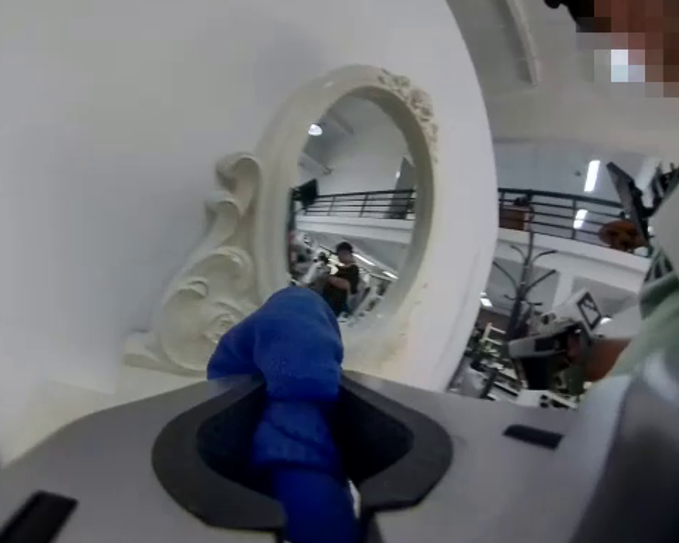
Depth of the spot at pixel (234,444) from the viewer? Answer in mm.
67

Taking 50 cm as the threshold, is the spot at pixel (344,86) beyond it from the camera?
no

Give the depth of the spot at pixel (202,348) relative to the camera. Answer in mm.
249

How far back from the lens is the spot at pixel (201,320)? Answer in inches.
9.5

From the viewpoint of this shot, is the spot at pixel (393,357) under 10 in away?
no

